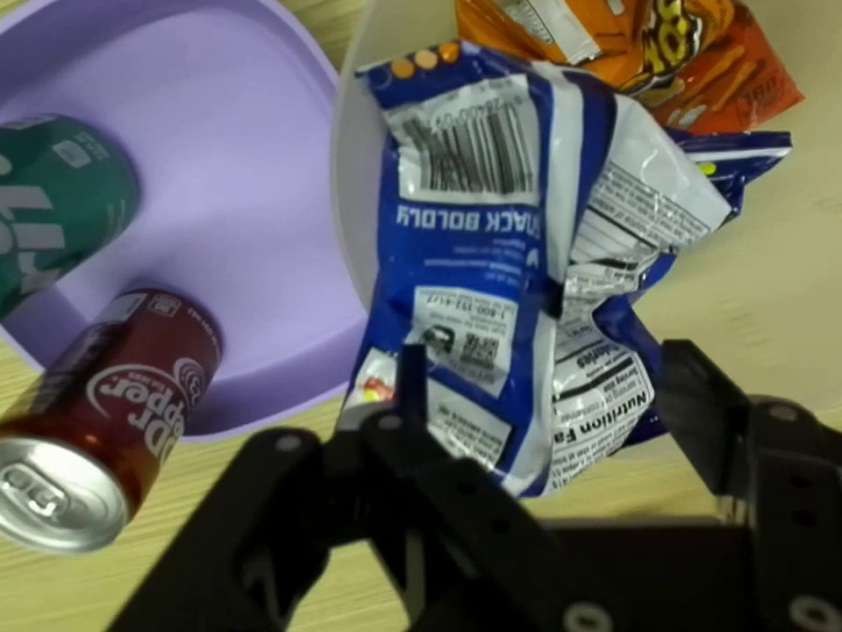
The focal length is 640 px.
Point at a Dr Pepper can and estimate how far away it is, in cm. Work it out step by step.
Location: (142, 377)
Opposite edges: (47, 369), (157, 476)
Size in the image = sqrt((157 - 47)^2 + (476 - 369)^2) = 153 px
Physical size: about 5.6 cm
Depth = focal length * physical size / size in the image = 640 * 5.6 / 153 = 23.4 cm
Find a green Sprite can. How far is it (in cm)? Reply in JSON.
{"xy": [48, 211], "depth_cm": 20.9}
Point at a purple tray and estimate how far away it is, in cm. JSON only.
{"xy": [210, 175], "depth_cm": 27.1}
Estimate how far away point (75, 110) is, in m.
0.26
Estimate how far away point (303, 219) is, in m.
0.28
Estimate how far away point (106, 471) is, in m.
0.21
